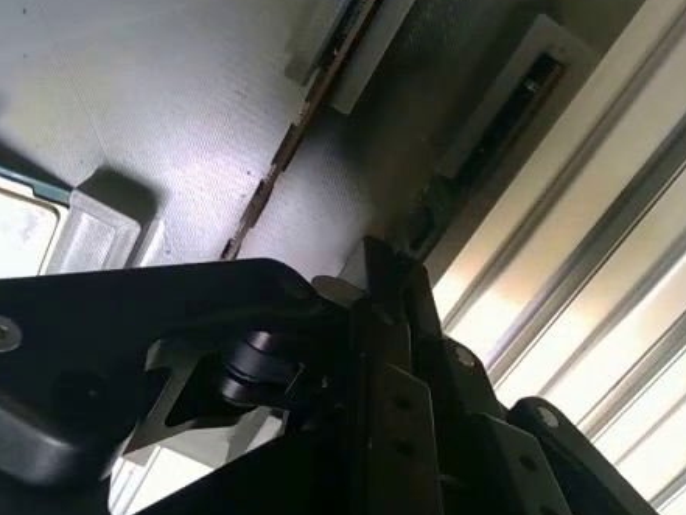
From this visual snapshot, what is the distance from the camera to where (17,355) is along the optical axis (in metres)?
0.073

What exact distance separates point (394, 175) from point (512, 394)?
7.9 cm

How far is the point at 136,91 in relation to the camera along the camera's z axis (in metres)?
0.145

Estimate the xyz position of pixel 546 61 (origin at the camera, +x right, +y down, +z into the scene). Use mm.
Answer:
(39, -38, 120)

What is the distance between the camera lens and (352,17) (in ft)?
0.397

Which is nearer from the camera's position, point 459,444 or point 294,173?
point 459,444

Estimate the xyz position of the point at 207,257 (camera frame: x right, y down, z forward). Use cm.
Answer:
(-3.6, 0.0, 16.5)

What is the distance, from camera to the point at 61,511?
2.64 inches

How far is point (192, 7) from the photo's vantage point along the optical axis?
0.449 feet

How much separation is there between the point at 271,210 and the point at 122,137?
0.039 metres

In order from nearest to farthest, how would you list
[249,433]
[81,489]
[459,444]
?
[81,489]
[459,444]
[249,433]

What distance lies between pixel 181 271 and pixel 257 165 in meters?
0.053

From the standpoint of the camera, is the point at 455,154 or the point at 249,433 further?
the point at 249,433

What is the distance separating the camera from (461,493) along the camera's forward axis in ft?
0.275

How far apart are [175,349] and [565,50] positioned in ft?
0.293

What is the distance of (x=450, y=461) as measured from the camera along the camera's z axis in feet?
0.304

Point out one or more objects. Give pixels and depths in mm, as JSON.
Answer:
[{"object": "ram module", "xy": [528, 91], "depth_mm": 124}, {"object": "grey holder", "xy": [100, 232], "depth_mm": 149}]

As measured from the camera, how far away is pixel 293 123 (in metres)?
0.146
